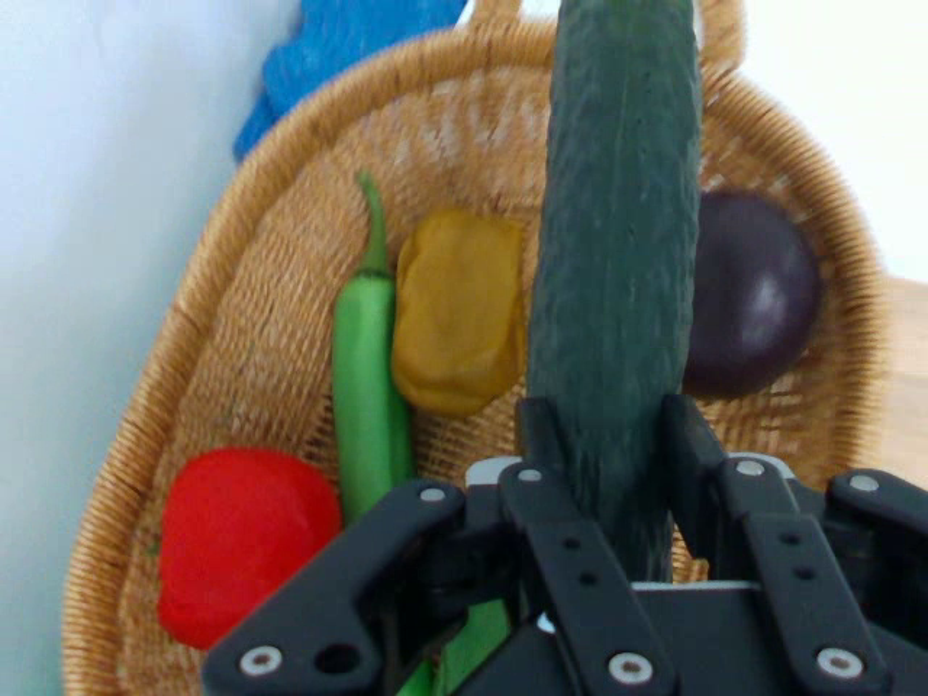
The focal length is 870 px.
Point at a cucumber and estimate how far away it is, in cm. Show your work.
Location: (619, 216)
Opposite edges: (535, 279), (691, 292)
Size in pixels = sqrt((691 - 535)^2 + (292 - 279)^2) = 157 px
Real size ≈ 3.2 cm
Depth = focal length * real size / size in pixels = 870 * 3.2 / 157 = 17.7 cm
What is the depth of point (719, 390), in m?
0.346
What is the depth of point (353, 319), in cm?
36.6
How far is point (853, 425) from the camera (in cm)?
30.8
